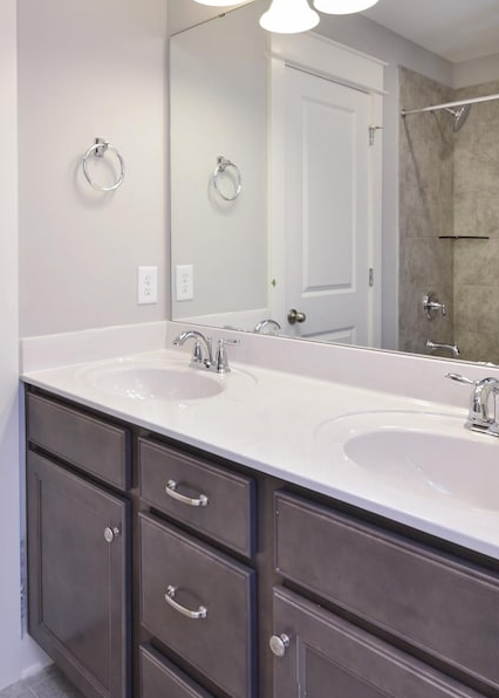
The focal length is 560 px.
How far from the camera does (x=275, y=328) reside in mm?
1689

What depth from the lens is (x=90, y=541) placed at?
1365mm

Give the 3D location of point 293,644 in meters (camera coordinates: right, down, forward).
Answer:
(0.07, 0.47, 0.94)

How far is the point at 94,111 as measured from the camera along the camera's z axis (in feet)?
5.48

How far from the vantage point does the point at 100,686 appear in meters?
1.38

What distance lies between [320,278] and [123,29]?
3.39ft

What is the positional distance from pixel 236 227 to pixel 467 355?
0.85 m

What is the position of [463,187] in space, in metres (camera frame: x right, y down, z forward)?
(0.48, -0.37, 1.29)

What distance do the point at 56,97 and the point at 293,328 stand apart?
97 cm

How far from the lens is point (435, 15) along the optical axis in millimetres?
1297

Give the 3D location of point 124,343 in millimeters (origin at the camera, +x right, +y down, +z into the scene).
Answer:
(-414, -20, 1845)

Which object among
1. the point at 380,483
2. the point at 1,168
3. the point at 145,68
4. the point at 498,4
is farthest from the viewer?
the point at 145,68

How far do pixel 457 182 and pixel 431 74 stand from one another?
271mm

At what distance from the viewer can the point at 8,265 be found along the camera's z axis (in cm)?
152

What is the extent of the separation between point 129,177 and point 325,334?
2.71 feet

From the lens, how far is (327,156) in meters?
1.55

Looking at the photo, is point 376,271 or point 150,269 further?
point 150,269

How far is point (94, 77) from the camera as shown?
5.46 ft

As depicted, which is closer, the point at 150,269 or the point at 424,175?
the point at 424,175

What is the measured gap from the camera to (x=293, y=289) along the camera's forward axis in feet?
5.42

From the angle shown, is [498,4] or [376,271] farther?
[376,271]

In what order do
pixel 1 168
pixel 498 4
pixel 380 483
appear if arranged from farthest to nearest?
pixel 1 168, pixel 498 4, pixel 380 483

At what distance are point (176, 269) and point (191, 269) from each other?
2.2 inches
